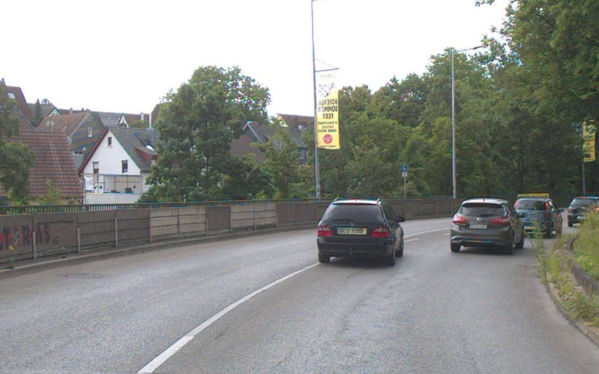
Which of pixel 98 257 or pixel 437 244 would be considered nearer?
pixel 98 257

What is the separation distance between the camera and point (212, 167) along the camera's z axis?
44849 millimetres

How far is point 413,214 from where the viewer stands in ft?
158

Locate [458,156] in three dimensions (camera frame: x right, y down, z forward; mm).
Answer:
(12631, -2339, 68656)

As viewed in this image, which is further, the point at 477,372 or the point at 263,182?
the point at 263,182

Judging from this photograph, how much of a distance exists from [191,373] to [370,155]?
5524cm

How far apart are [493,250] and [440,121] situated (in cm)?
4307

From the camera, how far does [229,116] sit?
46.2 m

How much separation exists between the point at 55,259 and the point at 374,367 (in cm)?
1139

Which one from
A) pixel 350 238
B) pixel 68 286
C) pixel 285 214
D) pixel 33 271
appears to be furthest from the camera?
pixel 285 214

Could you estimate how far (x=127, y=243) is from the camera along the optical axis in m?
22.4

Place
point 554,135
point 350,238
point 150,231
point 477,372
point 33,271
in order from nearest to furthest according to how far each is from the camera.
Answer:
point 477,372
point 33,271
point 350,238
point 150,231
point 554,135

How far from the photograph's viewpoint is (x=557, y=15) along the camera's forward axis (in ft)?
97.5

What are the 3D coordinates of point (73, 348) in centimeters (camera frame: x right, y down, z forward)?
(-232, 159, 897)

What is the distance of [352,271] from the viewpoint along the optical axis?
18554mm

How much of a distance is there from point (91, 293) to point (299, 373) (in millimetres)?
6612

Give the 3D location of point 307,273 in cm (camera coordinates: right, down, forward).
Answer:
(16, 168, 1771)

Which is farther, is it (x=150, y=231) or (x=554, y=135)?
(x=554, y=135)

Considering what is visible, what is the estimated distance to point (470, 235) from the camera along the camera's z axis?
80.1 feet

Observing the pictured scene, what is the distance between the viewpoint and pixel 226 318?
11.3 m

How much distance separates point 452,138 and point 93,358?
6175cm

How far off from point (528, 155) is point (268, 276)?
65.1 meters

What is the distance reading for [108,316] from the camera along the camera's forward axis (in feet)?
37.3
